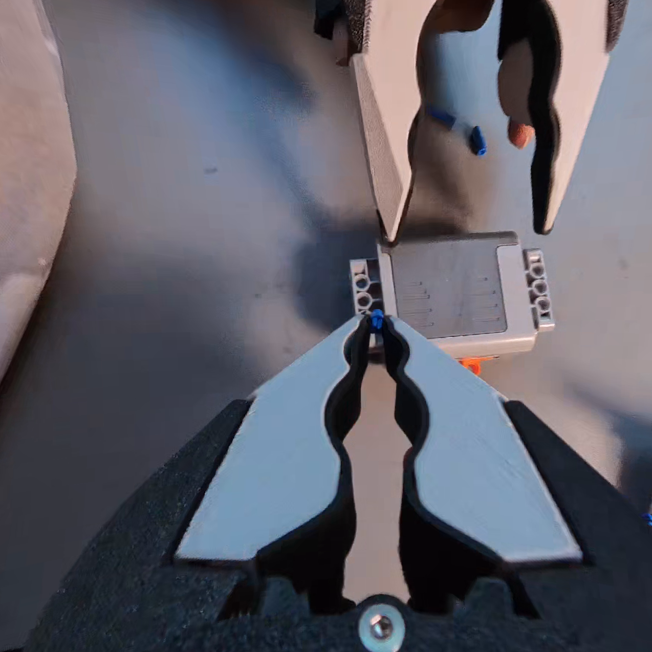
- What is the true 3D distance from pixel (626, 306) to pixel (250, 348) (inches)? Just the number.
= 7.7
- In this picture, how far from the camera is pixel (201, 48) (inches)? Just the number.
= 9.5
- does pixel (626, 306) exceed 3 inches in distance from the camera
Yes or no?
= yes
